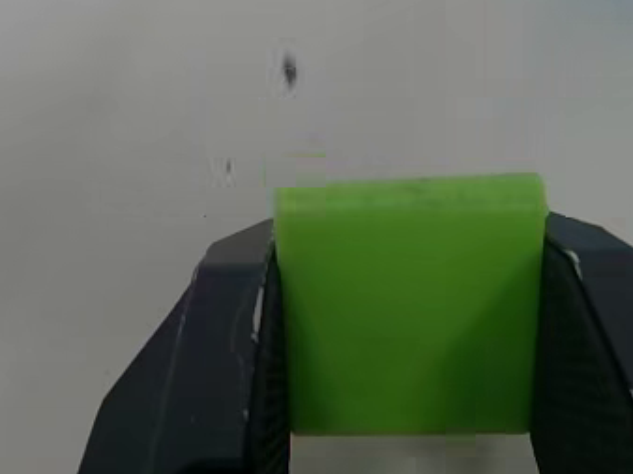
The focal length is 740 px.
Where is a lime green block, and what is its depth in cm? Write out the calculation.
Pixel: (407, 276)
Edge pixels: (410, 180), (414, 431)
Span in the image = sqrt((414 - 410)^2 + (431 - 180)^2) = 251 px
Physical span ≈ 2.9 cm
Distance from the camera = focal length * physical span / span in the image = 740 * 2.9 / 251 = 8.5 cm
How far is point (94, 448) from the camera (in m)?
0.062
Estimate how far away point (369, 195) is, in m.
0.079
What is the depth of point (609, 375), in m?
0.062
